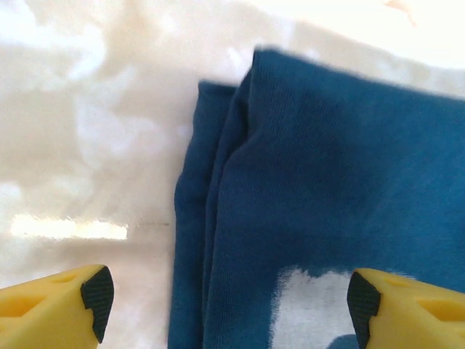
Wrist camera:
For a straight-on approach to the navy cloth @ column 273, row 179, shift the end effector 1.5cm right and 2.6cm up.
In the pointing direction, the distance still to close between the jaws and the navy cloth @ column 273, row 179 is 2.3cm.
